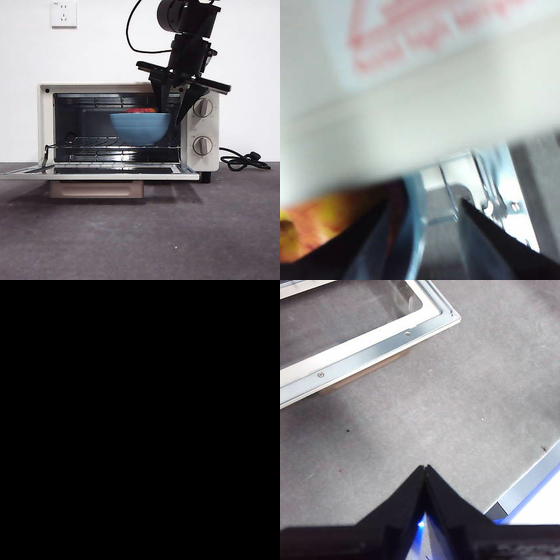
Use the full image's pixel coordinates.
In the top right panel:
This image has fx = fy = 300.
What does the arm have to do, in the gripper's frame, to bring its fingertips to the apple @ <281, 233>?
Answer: Roughly 61 millimeters left, 6 millimeters down and 10 millimeters back.
